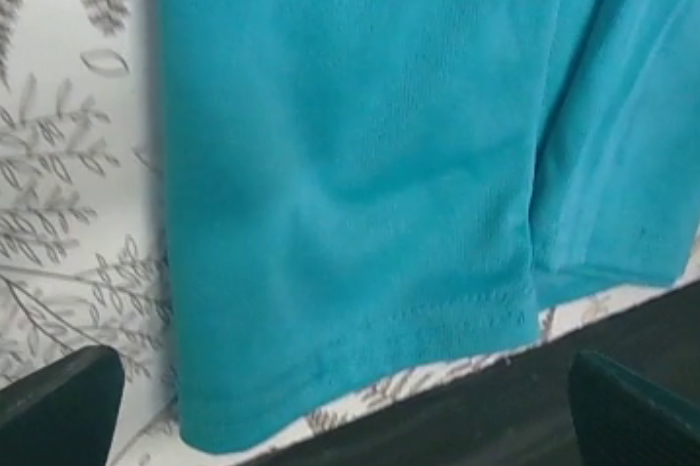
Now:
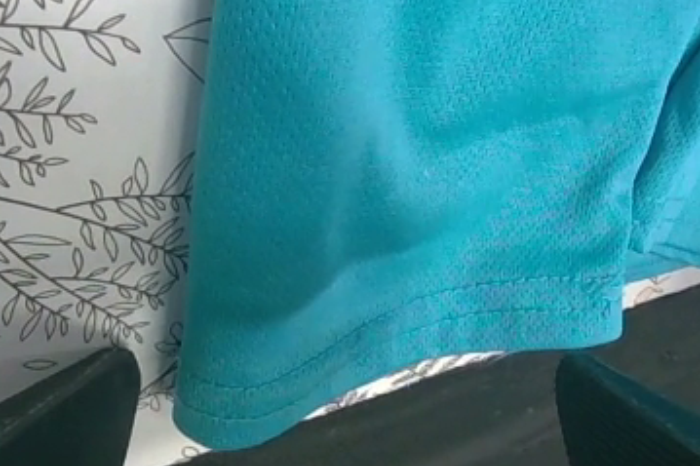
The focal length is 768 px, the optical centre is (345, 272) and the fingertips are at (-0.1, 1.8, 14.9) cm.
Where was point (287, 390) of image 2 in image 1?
[265, 401]
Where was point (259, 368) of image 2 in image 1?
[239, 383]
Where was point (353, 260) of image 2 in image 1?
[301, 296]
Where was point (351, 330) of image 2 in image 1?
[311, 351]
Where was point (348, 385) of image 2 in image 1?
[318, 398]
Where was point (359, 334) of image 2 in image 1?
[319, 355]
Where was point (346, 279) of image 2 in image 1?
[298, 311]
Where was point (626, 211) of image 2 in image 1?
[525, 238]
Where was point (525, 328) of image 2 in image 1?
[457, 341]
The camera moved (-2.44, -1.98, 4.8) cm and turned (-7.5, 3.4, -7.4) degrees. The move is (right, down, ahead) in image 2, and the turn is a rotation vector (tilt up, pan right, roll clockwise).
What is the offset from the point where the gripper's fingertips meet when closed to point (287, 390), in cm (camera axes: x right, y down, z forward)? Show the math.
Match in image 1: (265, 401)
Lens distortion: small
With the camera's turn undone = (265, 401) rotated by (7.5, -3.4, 7.4) degrees = (210, 286)
Parallax in y = 286 − 390 = -104 px
Pixels from centre = 286 − 272 = 14 px
Depth = (focal length × move down − pixels from centre × move ahead) ÷ parallax = (768 × (-1.98) − 14 × 4.8) ÷ (-104) = (-1520.64 − 67.2) ÷ (-104) = -1587.84 ÷ (-104) = 15.3 cm
Right of the camera = (x − centre x) × depth ÷ focal length = (287 − 345) × 15.3 ÷ 768 = -1.2 cm
Down from the camera = (y − centre y) × depth ÷ focal length = (390 − 272) × 15.3 ÷ 768 = 2.4 cm
Offset = (right, down, depth) − fingertips = (-1.2, 2.4, 15.3) − (-0.1, 1.8, 14.9) = (-1.1, 0.6, 0.4) cm
Between the fingers? yes
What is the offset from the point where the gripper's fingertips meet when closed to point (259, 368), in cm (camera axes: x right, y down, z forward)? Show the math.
Match in image 1: (239, 383)
Lens distortion: small
With the camera's turn undone = (239, 383) rotated by (7.5, -3.4, 7.4) degrees = (186, 265)
Parallax in y = 265 − 368 = -103 px
Pixels from centre = 265 − 272 = -7 px
Depth = (focal length × move down − pixels from centre × move ahead) ÷ parallax = (768 × (-1.98) − (-7) × 4.8) ÷ (-103) = (-1520.64 − (-33.6)) ÷ (-103) = -1487.04 ÷ (-103) = 14.4 cm
Right of the camera = (x − centre x) × depth ÷ focal length = (259 − 345) × 14.4 ÷ 768 = -1.6 cm
Down from the camera = (y − centre y) × depth ÷ focal length = (368 − 272) × 14.4 ÷ 768 = 1.8 cm
Offset = (right, down, depth) − fingertips = (-1.6, 1.8, 14.4) − (-0.1, 1.8, 14.9) = (-1.5, 0.0, -0.5) cm
Between the fingers? yes
